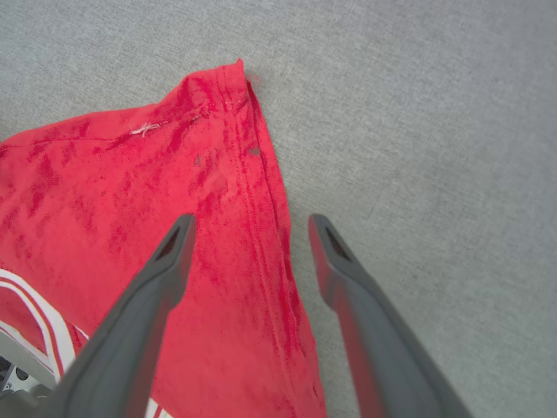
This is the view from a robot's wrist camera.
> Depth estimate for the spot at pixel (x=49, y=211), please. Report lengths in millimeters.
Approx. 180 mm.
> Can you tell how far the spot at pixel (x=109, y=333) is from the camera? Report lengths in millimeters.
Approx. 57 mm.
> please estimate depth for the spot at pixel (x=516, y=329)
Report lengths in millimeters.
Approx. 204 mm.
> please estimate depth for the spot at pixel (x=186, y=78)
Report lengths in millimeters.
Approx. 178 mm.
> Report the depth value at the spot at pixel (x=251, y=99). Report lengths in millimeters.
Approx. 193 mm.
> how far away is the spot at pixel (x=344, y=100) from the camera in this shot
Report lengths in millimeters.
Approx. 198 mm.
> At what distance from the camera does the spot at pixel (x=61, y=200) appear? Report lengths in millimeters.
Approx. 182 mm.
